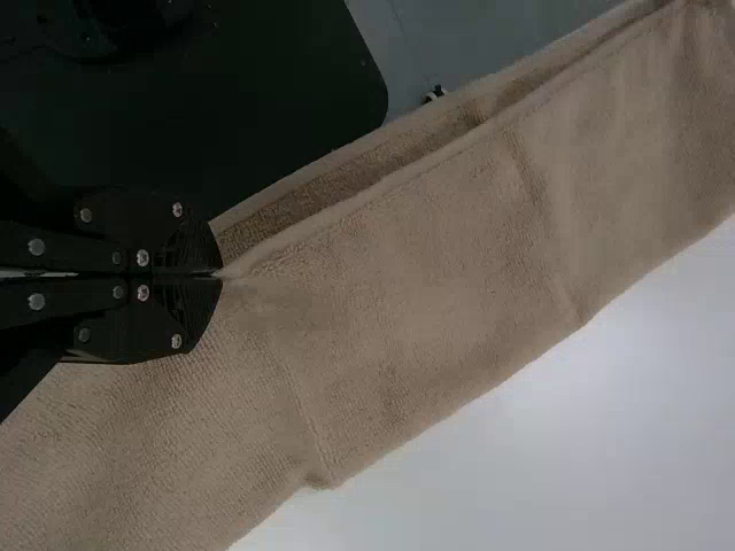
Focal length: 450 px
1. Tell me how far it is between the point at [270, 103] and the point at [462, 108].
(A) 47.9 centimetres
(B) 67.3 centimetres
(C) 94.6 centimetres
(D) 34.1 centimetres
(A) 47.9 centimetres
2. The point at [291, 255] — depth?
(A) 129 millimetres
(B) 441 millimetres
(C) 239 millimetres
(C) 239 millimetres
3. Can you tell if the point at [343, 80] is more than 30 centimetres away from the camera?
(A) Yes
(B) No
(A) Yes
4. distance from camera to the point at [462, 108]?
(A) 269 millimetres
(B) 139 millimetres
(A) 269 millimetres
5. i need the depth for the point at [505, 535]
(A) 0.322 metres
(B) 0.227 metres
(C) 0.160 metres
(A) 0.322 metres
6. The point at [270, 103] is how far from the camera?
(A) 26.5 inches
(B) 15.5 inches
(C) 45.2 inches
(A) 26.5 inches
